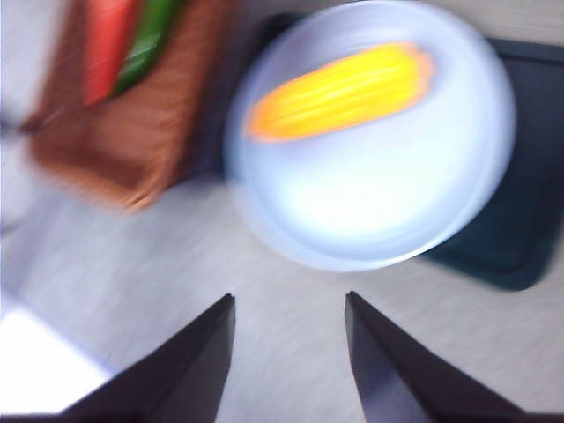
Operator: From the tips of the fingers, how far forward along the approach axis is the corn at (363, 87) (mm)? Reply in plain English.
Robot: 178 mm or so.
Operator: the 3d offset from hand to the curved green pepper at (153, 39) in hand frame
(Unit: mm) Reply in plain English.
Robot: Looks like 129 mm to the left, 86 mm up and 308 mm forward.
Operator: How far to the side of the end effector does the corn at (363, 87) lie (mm)? Reply in plain English.
Robot: Roughly 50 mm to the right.
